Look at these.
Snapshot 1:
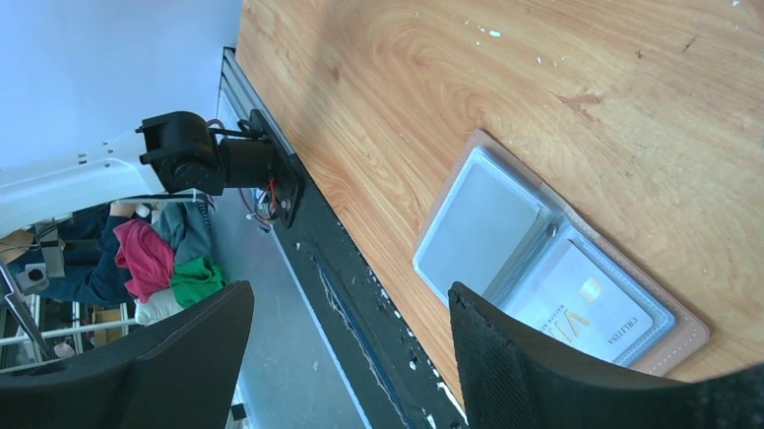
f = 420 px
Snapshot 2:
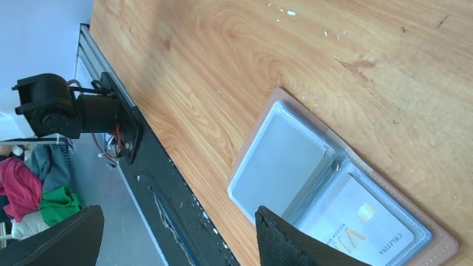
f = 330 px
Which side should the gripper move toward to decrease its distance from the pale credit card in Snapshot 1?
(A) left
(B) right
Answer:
B
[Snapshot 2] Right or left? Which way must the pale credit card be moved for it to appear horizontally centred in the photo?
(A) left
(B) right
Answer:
A
